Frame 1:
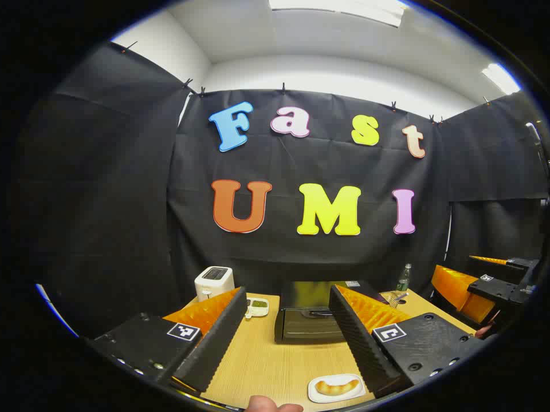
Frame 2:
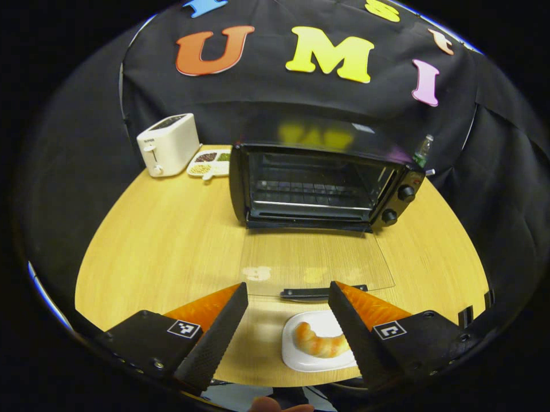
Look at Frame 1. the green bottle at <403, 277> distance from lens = 0.602 meters.
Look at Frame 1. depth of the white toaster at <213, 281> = 0.564 meters.
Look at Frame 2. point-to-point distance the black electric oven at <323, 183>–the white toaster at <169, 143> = 0.419 meters.
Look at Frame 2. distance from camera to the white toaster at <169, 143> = 0.406 meters.
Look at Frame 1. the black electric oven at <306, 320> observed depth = 0.380 meters.
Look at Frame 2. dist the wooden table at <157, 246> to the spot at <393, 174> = 0.468 meters.
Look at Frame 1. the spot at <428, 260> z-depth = 0.793 meters.
